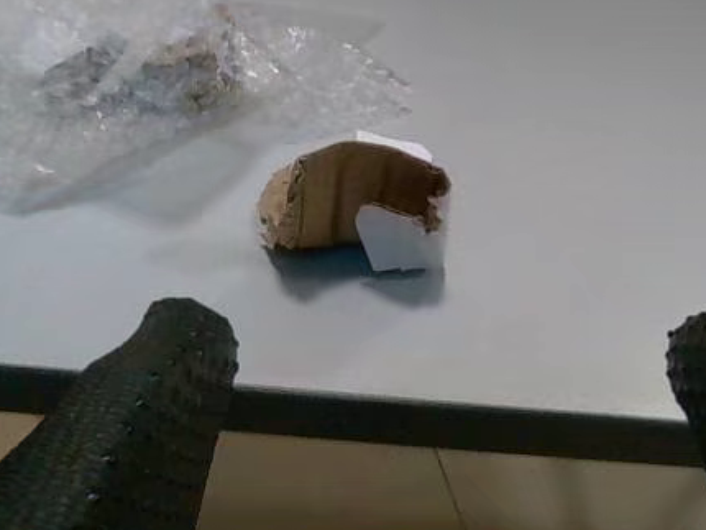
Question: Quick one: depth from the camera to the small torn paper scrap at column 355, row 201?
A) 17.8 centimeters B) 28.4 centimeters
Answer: A) 17.8 centimeters

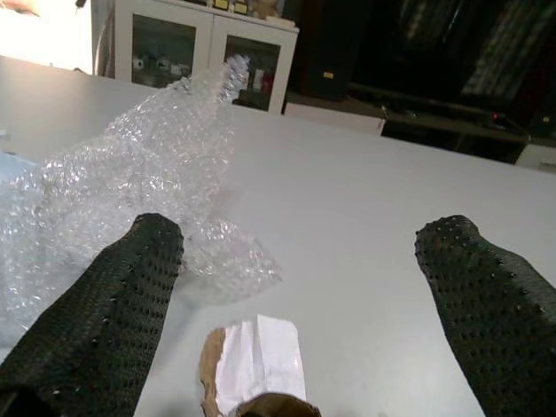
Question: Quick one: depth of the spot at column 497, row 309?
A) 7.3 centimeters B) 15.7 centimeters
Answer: A) 7.3 centimeters

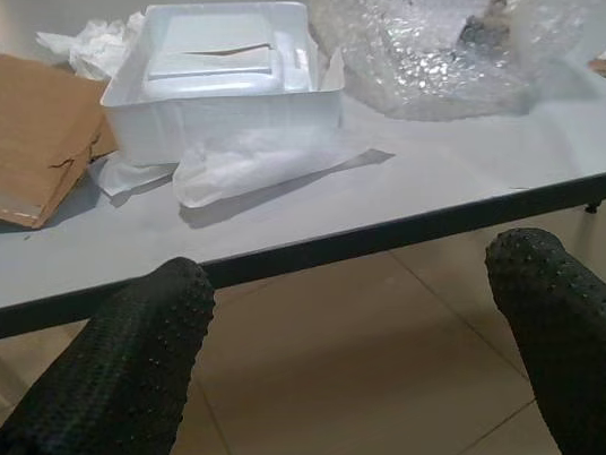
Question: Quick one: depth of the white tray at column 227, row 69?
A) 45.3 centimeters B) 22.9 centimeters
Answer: B) 22.9 centimeters

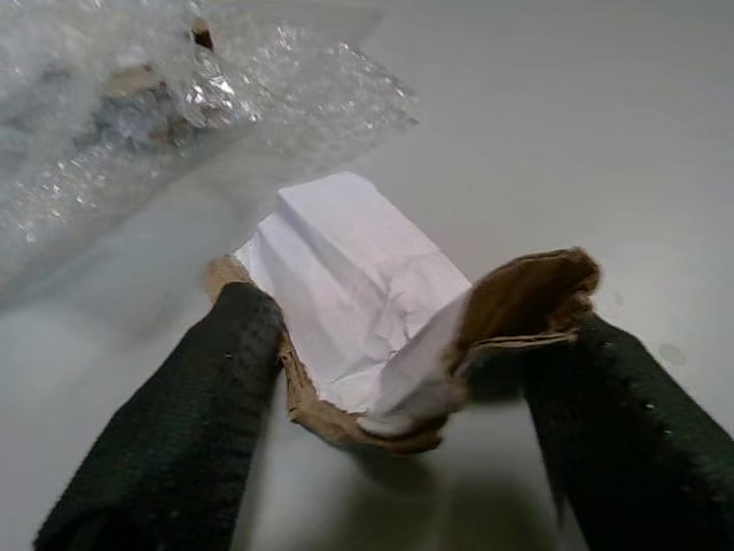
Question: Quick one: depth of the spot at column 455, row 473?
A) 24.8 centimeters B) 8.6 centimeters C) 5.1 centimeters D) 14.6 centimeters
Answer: B) 8.6 centimeters

